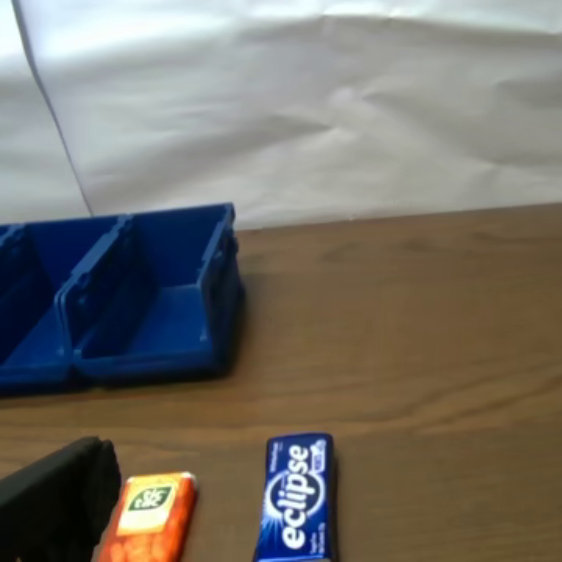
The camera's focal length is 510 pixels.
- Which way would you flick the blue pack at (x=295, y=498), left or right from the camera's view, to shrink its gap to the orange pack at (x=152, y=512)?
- Left
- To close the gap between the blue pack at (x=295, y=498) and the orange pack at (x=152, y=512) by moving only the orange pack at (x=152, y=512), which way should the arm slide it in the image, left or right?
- Right
